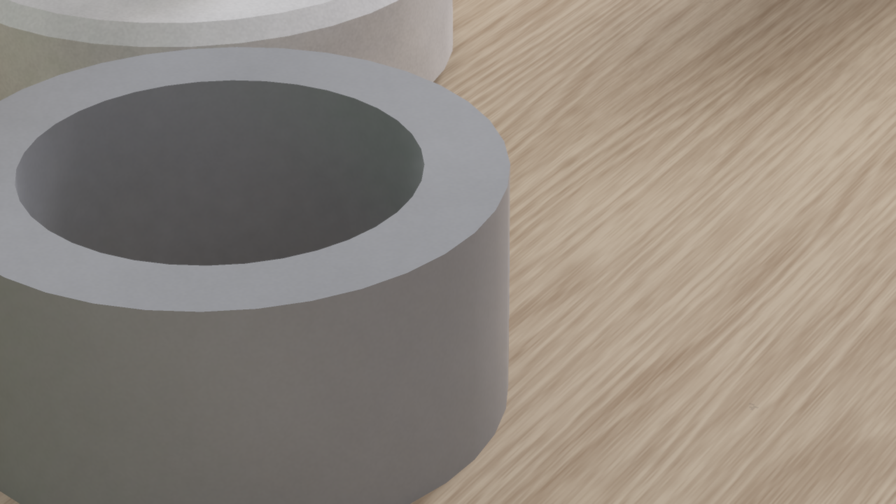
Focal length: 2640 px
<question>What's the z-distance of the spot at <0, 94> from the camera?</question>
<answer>60.3 cm</answer>
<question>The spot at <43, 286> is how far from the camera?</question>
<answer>45.2 cm</answer>
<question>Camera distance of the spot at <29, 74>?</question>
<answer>59.4 cm</answer>
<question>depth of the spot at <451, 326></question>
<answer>47.1 cm</answer>
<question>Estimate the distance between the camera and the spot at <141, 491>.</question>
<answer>46.4 cm</answer>
